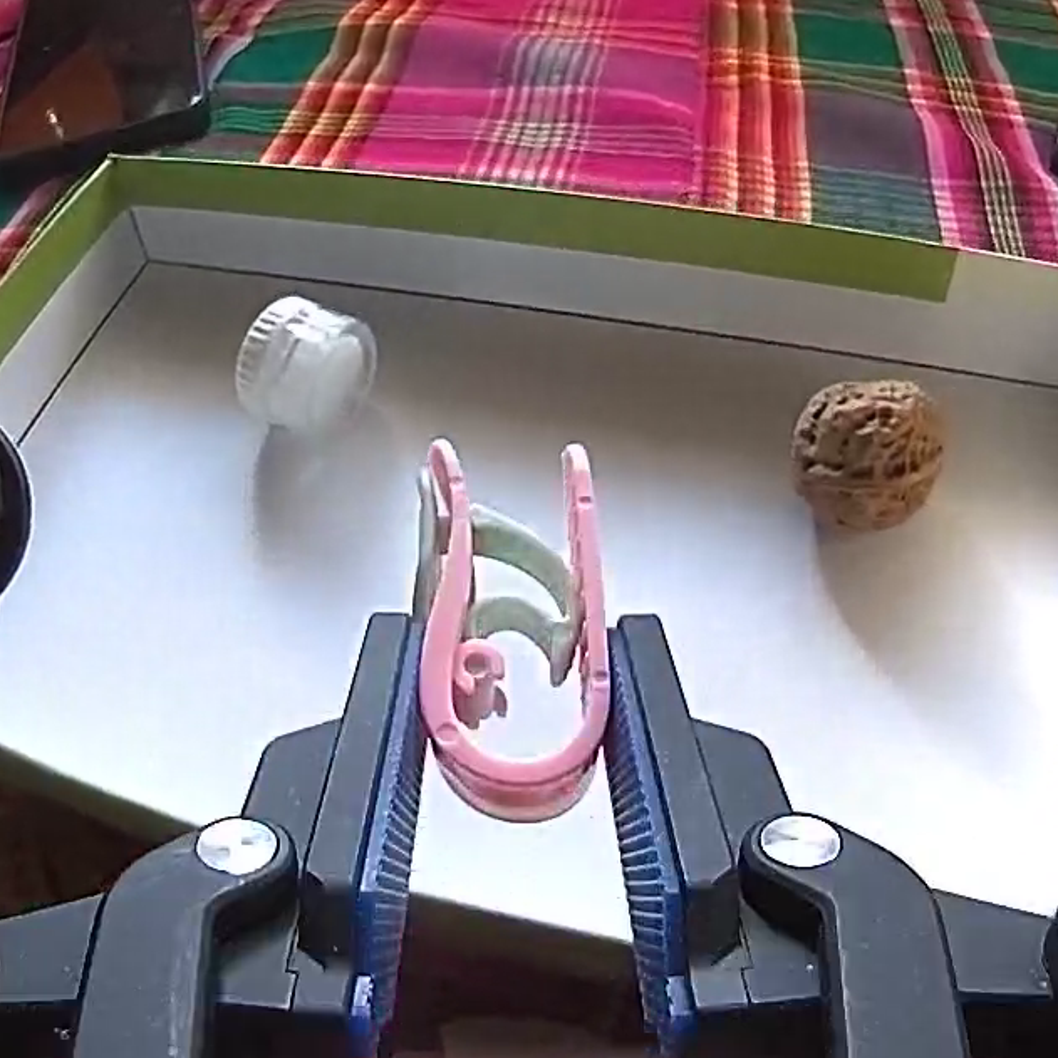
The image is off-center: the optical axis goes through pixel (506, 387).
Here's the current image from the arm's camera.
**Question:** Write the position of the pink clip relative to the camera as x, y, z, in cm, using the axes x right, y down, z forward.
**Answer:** -0.5, 3.1, 11.2

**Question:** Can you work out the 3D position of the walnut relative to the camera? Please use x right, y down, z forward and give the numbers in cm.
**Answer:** 6.5, 1.1, 17.7

